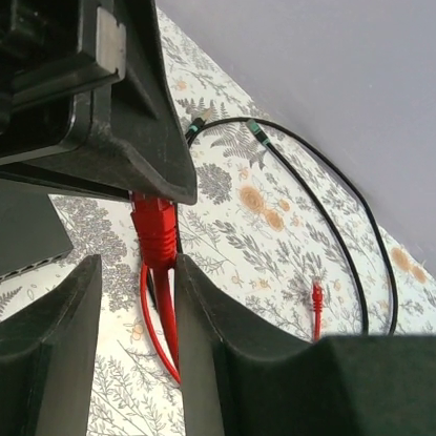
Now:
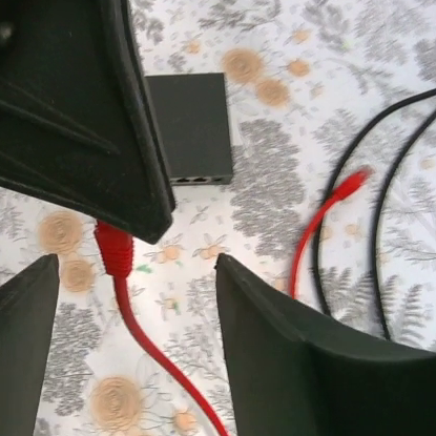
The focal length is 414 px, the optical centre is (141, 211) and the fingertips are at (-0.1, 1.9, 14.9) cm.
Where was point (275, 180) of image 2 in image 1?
[101, 241]
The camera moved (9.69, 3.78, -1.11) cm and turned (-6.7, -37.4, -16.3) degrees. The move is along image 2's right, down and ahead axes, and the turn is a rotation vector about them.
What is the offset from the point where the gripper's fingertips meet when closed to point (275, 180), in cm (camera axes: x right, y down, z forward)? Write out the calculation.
Same point in image 1: (101, 241)
Lens distortion: small
Without the rotation = (101, 241) rotated by (6.7, 37.4, 16.3) degrees = (393, 222)
Shift in x = 393 - 275 = 118 px
Pixels from centre = 393 - 141 = 252 px
Depth = (focal length · move right - pixels from centre · move ahead) / shift = (414 · 9.69 - 252 · (-1.11)) / 118 = (4011.66 - (-279.72)) / 118 = 4291.38 / 118 = 36.4 cm
Right of the camera = (x - centre x) · depth / focal length = (275 - 141) · 36.4 / 414 = 11.8 cm
Down from the camera = (y - centre y) · depth / focal length = (180 - 211) · 36.4 / 414 = -2.7 cm
Offset = (right, down, depth) - fingertips = (11.8, -2.7, 36.4) - (-0.1, 1.9, 14.9) = (11.9, -4.6, 21.5) cm
Would closing now pinch that exact spot? no
